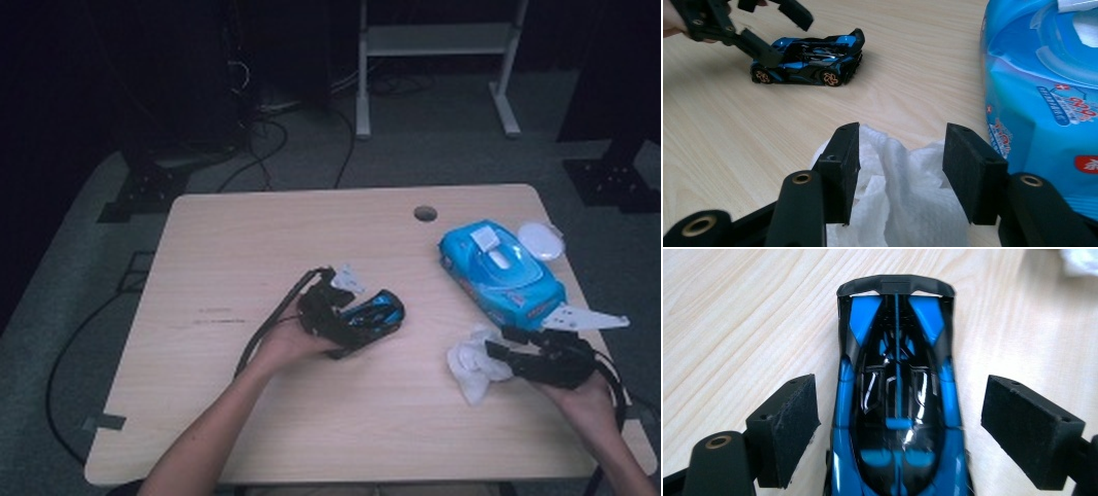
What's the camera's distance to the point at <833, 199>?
about 7.1 cm
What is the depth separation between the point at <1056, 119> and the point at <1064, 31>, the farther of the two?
about 5.0 cm
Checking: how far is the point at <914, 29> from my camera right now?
about 30.9 cm
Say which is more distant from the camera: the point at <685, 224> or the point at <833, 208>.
the point at <833, 208>
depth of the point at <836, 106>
about 22.7 cm
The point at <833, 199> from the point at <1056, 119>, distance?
about 11.6 cm
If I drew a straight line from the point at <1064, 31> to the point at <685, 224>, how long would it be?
about 23.0 cm
